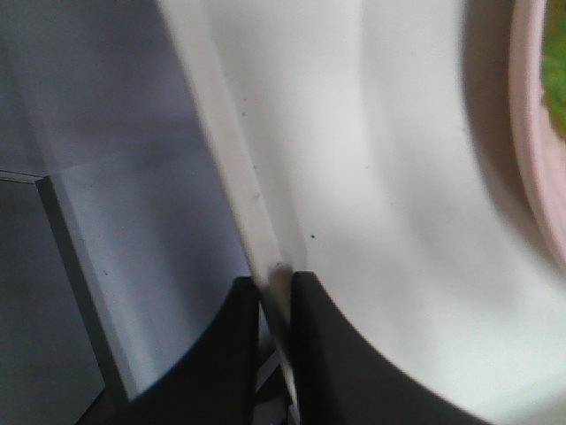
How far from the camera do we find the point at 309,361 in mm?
91

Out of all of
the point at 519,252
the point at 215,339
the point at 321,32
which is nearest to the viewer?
the point at 215,339

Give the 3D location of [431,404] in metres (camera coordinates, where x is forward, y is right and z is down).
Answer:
(0.064, 0.023, 0.031)

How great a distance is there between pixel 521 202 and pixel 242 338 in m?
0.106

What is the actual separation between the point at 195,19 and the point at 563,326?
15.9 centimetres

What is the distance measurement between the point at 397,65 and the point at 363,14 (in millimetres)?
18

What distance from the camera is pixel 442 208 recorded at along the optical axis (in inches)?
5.55

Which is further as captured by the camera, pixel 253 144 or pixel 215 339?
pixel 253 144

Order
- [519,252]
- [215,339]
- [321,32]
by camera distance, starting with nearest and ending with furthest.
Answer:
[215,339] < [321,32] < [519,252]

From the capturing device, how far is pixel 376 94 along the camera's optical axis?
0.132 m

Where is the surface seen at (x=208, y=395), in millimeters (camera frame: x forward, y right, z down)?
(64, -10, 30)

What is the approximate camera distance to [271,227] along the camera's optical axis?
5.21 inches

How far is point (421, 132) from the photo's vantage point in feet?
0.440

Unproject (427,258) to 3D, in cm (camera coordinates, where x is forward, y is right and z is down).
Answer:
(14.3, 5.0, 2.2)

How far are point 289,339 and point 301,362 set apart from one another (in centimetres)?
1.5

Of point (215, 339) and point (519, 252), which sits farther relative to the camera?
point (519, 252)

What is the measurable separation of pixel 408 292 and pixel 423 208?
1.10 inches

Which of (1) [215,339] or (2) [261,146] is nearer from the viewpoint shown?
(1) [215,339]

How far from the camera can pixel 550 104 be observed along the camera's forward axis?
0.119 meters

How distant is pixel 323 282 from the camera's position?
135 millimetres

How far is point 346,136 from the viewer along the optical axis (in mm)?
135

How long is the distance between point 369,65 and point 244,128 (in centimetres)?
4.1

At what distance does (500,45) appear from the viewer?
12.8 cm
